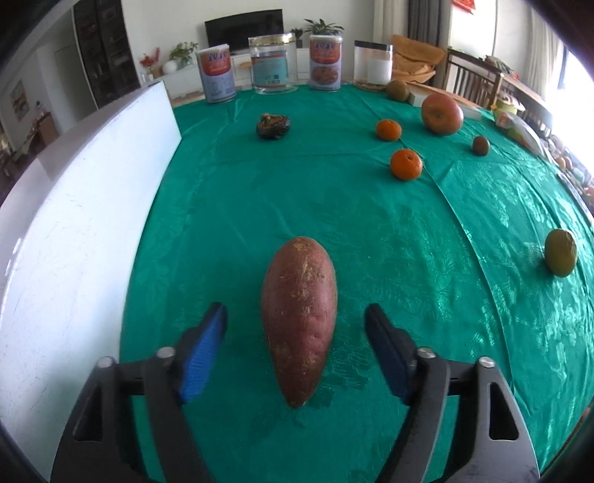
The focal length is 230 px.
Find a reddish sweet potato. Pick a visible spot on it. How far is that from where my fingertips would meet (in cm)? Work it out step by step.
Where the fingertips would meet: at (293, 305), depth ~ 13.1 cm
Reddish sweet potato: at (300, 281), depth ~ 10.2 cm
Ahead = object depth - fingertip depth = 10.2 - 13.1 = -2.9 cm
Right of the fingertips ~ 0.3 cm
Down from the fingertips ~ -1.9 cm
Straight-line distance = sqrt(ahead**2 + right**2 + down**2) = sqrt((-2.9)**2 + 0.3**2 + (-1.9)**2) = 3.5 cm
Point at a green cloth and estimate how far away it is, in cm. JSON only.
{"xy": [446, 247], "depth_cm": 15.2}
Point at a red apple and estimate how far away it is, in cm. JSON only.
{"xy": [442, 114], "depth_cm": 23.3}
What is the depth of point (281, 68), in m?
0.328
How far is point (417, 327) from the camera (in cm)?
12.0
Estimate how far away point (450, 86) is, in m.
1.443
